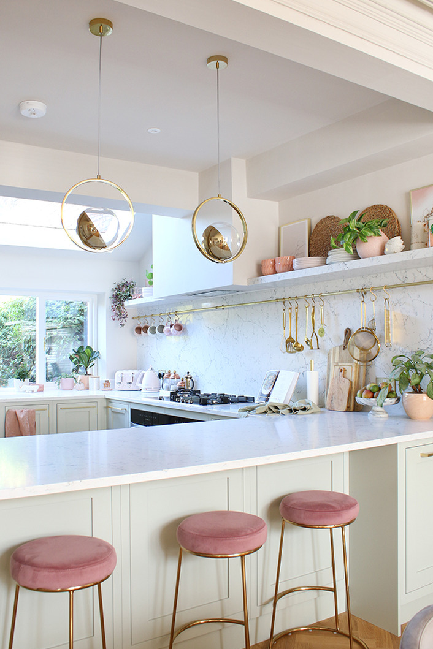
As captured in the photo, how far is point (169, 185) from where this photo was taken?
3961mm

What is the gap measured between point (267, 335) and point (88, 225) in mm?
1934

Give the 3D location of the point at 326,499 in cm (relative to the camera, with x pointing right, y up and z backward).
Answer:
(44, -69, -226)

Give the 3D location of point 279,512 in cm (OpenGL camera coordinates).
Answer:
(26, -78, -238)

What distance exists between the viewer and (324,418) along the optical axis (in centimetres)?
306

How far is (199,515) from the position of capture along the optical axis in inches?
82.0

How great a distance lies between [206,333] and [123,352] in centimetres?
153

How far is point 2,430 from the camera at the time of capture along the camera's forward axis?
15.8 feet

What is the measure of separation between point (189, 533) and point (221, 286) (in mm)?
2186

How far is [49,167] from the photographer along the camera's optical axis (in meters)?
3.50

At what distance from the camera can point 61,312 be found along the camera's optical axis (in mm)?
5863

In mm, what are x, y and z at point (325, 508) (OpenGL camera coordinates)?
(415, -698, -2171)

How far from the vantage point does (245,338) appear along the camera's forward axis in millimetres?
4277

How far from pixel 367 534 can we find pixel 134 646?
1.13m

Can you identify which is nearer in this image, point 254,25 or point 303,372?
point 254,25

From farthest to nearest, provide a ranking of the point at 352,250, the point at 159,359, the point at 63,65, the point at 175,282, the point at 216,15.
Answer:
the point at 159,359, the point at 175,282, the point at 352,250, the point at 63,65, the point at 216,15

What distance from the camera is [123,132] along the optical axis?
328cm

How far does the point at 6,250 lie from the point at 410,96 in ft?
13.3

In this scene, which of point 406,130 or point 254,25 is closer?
point 254,25

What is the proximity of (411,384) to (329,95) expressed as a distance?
152 cm

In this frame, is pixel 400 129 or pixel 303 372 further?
pixel 303 372

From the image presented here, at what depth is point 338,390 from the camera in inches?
134

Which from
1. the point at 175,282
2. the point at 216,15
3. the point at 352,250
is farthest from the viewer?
the point at 175,282
